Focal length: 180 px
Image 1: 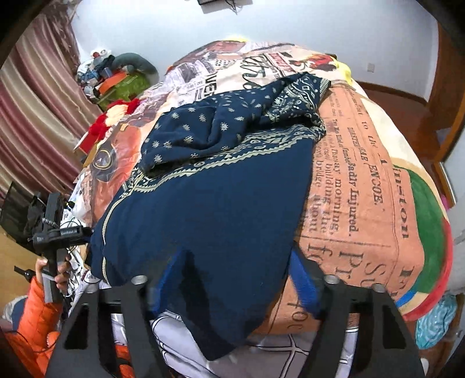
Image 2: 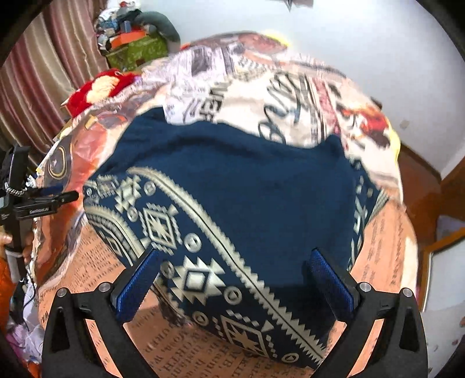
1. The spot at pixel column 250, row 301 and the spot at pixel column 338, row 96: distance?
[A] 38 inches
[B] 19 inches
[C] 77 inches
[B] 19 inches
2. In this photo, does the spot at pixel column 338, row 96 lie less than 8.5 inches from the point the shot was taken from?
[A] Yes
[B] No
[B] No
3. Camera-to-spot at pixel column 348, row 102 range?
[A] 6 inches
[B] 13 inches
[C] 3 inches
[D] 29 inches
[B] 13 inches
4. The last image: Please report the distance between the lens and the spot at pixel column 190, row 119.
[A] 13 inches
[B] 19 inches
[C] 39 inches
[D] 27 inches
[A] 13 inches
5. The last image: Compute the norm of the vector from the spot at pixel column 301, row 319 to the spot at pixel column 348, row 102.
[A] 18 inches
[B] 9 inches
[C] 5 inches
[A] 18 inches
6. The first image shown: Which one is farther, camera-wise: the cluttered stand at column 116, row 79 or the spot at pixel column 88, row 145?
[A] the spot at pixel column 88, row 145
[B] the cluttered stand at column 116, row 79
[B] the cluttered stand at column 116, row 79
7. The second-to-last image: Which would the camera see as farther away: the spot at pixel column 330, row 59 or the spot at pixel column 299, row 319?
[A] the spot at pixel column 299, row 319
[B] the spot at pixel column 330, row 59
[B] the spot at pixel column 330, row 59
